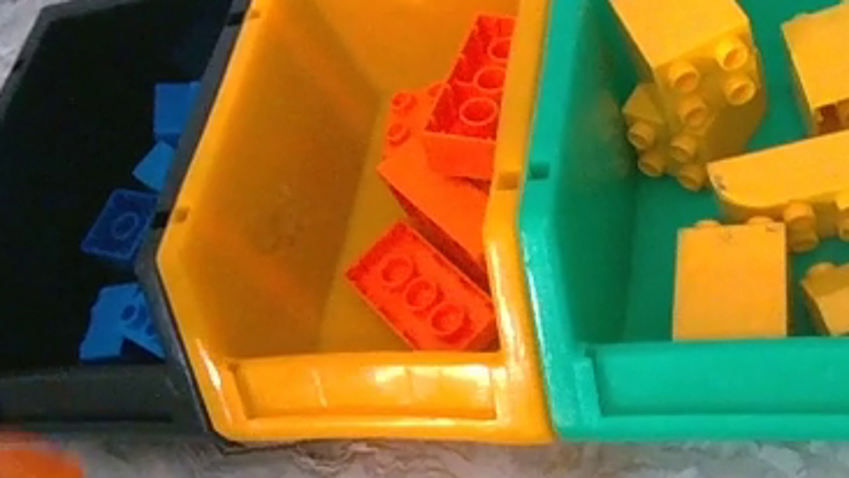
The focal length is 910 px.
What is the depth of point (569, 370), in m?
0.25
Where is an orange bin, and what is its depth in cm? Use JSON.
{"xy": [356, 22], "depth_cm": 36.0}
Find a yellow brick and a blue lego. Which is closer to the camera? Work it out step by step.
Yellow brick: at (734, 265), depth ≈ 26.3 cm
Blue lego: at (119, 230), depth ≈ 39.0 cm
Comparison: 26.3 < 39.0
Closer: yellow brick
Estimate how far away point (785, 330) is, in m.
0.25
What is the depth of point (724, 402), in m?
0.24
